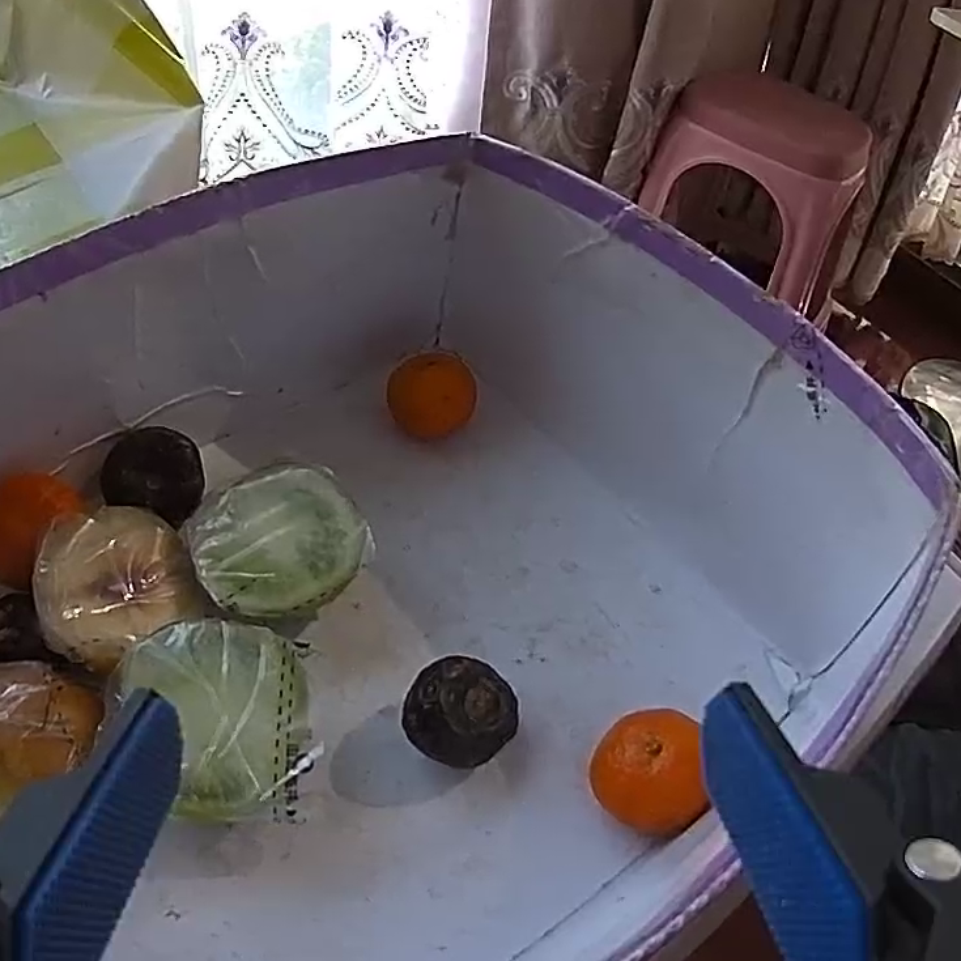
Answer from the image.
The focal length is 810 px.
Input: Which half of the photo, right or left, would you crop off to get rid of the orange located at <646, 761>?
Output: right
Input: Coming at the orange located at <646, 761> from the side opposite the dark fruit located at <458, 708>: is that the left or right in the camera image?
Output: right
